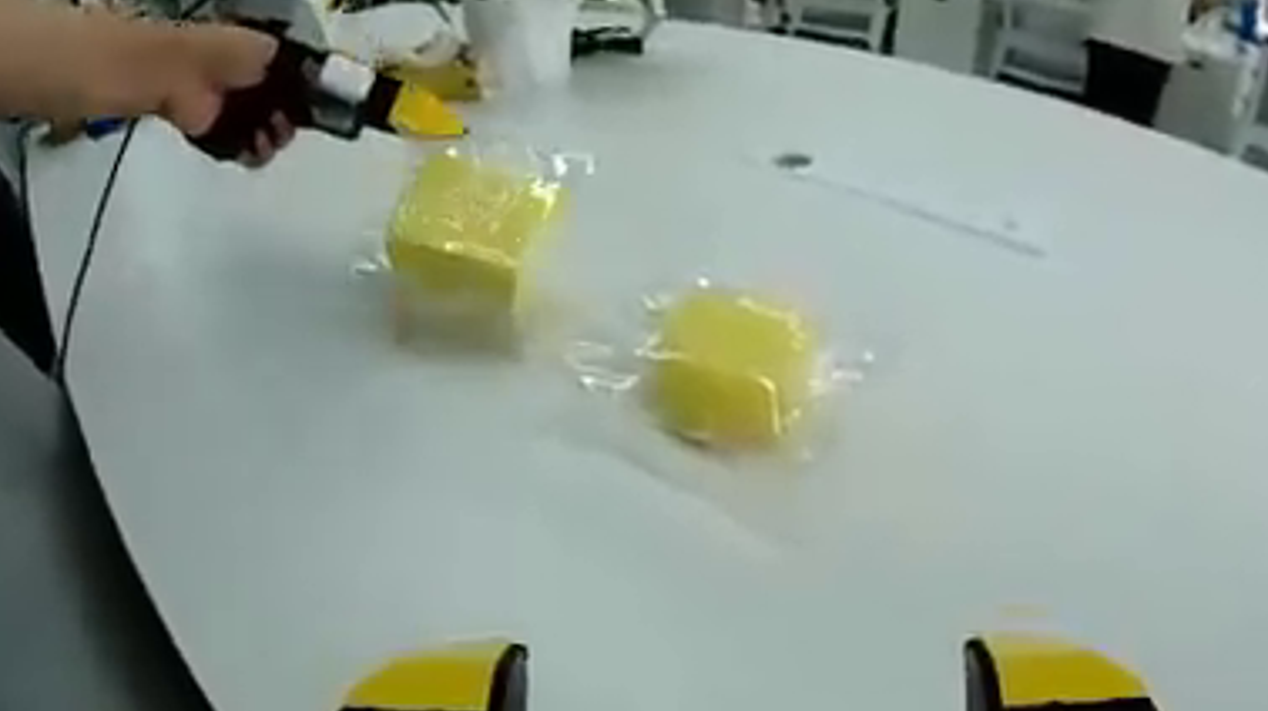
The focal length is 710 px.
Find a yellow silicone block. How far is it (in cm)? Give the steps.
Location: (736, 357)
Edges: (651, 361), (815, 381)
Apparent span = √((815 - 651)² + (381 - 361)²) = 165 px
Physical span ≈ 7.6 cm
Depth = focal length · physical span / apparent span = 710 · 7.6 / 165 = 32.7 cm
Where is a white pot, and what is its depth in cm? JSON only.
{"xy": [518, 31], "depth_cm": 80.1}
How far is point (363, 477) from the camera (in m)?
0.294
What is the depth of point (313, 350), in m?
0.371
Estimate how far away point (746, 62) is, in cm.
101.8
